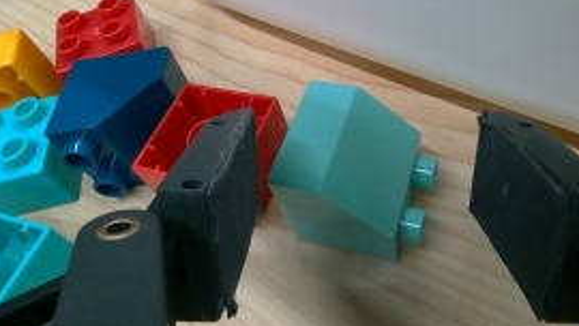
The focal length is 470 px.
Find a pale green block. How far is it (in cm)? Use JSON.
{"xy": [348, 168], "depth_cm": 10.7}
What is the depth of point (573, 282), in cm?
7.4
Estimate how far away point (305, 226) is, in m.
0.12
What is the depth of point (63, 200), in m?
0.15
